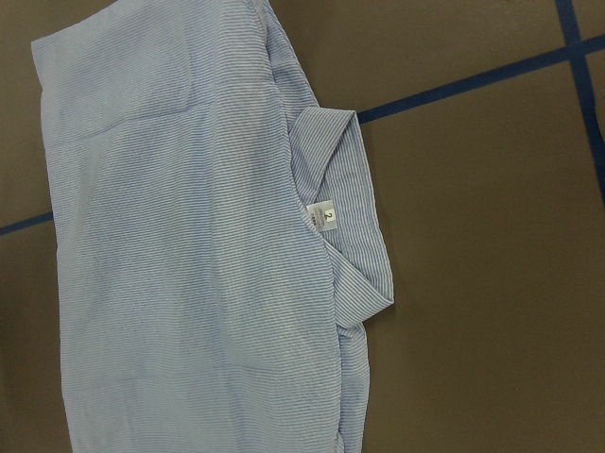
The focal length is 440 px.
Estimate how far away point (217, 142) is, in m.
0.41
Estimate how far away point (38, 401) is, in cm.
53.6
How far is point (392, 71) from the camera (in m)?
0.36
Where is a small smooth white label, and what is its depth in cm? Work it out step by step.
Location: (322, 212)
Endpoints: (319, 203), (326, 230)
Size in the image = √((326 - 319)² + (230 - 203)²) = 28 px
Real size ≈ 2.5 cm
Distance from the camera = focal length · real size / size in the image = 440 · 2.5 / 28 = 39.3 cm
